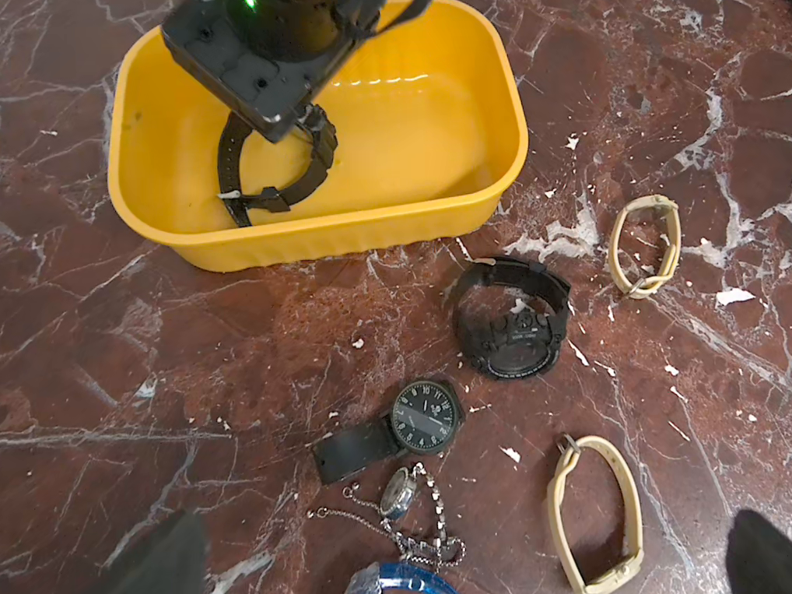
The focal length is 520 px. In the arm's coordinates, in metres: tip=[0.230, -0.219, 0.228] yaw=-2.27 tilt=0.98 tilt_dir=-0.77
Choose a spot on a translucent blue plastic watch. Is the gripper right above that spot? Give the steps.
Translucent blue plastic watch: pixel (394, 575)
Where the gripper would land: (433, 550)
Offset right in the picture: about -0.019 m
Offset up in the picture: about -0.010 m
Picture right, in the arm's axes = (cos(yaw), sin(yaw)) = (cos(-2.27), sin(-2.27)) = (-0.644, -0.765)
Picture up, in the arm's axes = (-sin(yaw), cos(yaw)) = (0.765, -0.644)
Move = offset right * picture right + offset up * picture up = -0.019 * (-0.644, -0.765) + (-0.010) * (0.765, -0.644) = (0.005, 0.021) m
Target = tip + move = (0.230, -0.219) + (0.005, 0.021) = (0.235, -0.198) m
Length of the move = sqrt(0.005^2 + 0.021^2) = 0.022 m
Lined up (within 0.02 m)? 0.022 >= 0.02, so no
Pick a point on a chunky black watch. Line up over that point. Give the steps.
Chunky black watch: pixel (513, 349)
Where the gripper would land: (433, 550)
Offset right in the picture: about 0.043 m
Offset up in the picture: about 0.095 m
Picture right, in the arm's axes = (cos(yaw), sin(yaw)) = (cos(-2.27), sin(-2.27)) = (-0.644, -0.765)
Picture up, in the arm's axes = (-sin(yaw), cos(yaw)) = (0.765, -0.644)
Move = offset right * picture right + offset up * picture up = 0.043 * (-0.644, -0.765) + 0.095 * (0.765, -0.644) = (0.045, -0.094) m
Target = tip + move = (0.230, -0.219) + (0.045, -0.094) = (0.275, -0.313) m
Length of the move = sqrt(0.045^2 + (-0.094)^2) = 0.104 m
Lined up already (within 0.02 m)? 0.104 >= 0.02, so no
